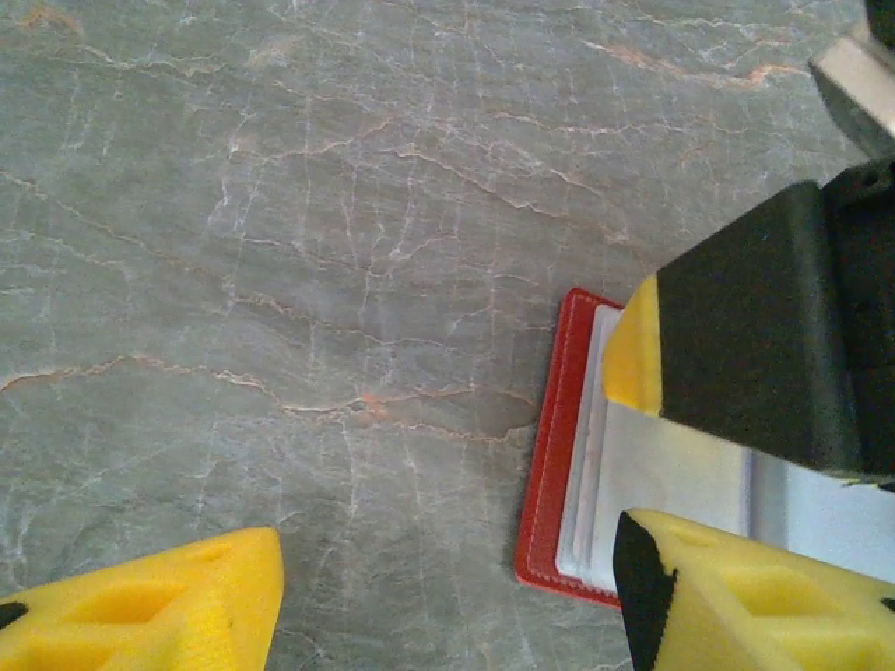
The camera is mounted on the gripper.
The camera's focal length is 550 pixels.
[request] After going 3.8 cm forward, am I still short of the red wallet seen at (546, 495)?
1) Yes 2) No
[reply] 1
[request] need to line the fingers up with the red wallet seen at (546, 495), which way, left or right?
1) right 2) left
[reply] 1
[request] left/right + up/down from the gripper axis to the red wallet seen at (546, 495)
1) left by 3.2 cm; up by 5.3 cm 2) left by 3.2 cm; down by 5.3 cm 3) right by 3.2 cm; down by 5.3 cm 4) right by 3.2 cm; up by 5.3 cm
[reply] 3
